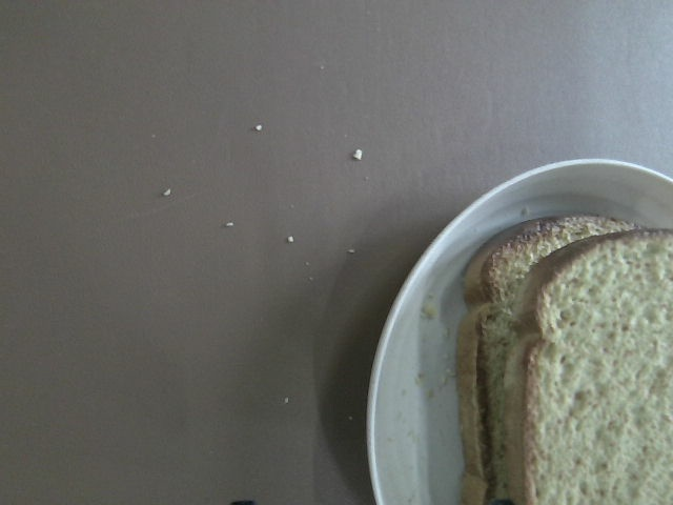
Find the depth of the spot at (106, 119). Measured from the camera, the spot at (106, 119) is 0.175 m away.
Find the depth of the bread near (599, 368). Measured from the camera, the bread near (599, 368) is 0.190 m away.
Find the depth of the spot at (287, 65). Measured from the camera, the spot at (287, 65) is 0.193 m away.
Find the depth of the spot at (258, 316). Measured from the camera, the spot at (258, 316) is 0.188 m away.
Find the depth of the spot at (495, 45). Measured from the camera, the spot at (495, 45) is 0.217 m away.
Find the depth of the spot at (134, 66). Measured from the camera, the spot at (134, 66) is 0.177 m away.
